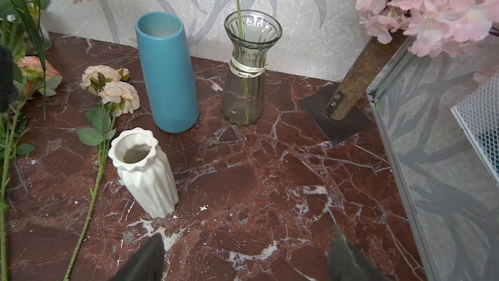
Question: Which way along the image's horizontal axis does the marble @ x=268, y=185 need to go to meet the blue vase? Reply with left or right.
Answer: Left

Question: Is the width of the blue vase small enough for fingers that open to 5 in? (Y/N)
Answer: Y

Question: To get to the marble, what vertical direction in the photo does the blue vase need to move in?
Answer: Down

